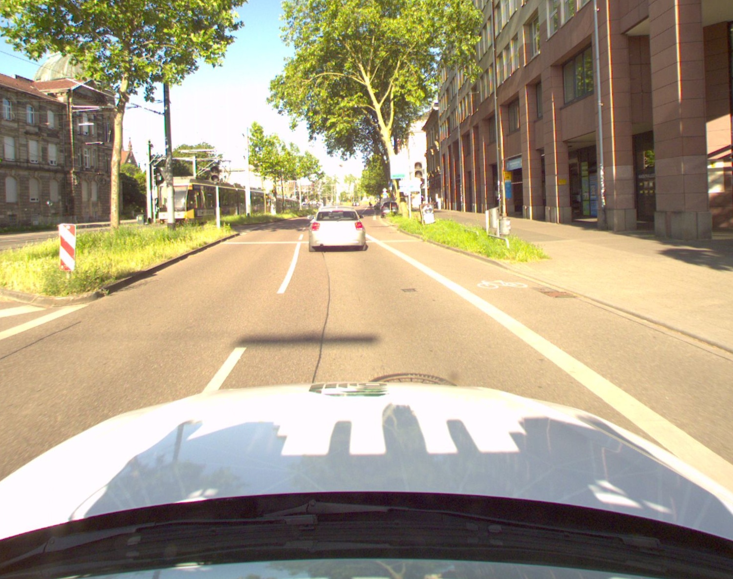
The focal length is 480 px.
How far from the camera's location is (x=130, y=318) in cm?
657

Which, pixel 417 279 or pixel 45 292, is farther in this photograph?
pixel 417 279

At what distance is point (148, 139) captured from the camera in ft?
129

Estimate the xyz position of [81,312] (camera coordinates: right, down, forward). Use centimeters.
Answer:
(-443, 35, 740)

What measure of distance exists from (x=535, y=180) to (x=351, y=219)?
49.6 feet

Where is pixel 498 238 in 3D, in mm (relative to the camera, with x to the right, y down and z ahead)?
(3709, -1446, 13485)

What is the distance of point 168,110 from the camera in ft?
63.0

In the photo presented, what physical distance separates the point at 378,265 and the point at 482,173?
92.7ft

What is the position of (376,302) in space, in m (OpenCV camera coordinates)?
(0.16, 0.17, 7.56)

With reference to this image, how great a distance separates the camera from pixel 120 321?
6350 millimetres

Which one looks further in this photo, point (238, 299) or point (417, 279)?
point (417, 279)

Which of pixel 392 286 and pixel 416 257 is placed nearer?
pixel 392 286

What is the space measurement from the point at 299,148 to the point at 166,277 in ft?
166

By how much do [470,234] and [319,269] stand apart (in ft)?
19.0

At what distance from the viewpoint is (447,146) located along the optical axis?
178ft

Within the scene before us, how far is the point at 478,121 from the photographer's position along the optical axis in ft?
122

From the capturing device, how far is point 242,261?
12519mm

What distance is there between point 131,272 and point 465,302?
6725 mm

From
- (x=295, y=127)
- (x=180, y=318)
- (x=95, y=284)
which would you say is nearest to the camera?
(x=180, y=318)

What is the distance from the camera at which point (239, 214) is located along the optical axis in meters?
36.2

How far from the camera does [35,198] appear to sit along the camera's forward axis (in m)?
53.7

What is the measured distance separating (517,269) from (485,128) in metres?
28.6

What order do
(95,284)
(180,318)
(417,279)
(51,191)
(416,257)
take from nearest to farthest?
(180,318) < (95,284) < (417,279) < (416,257) < (51,191)
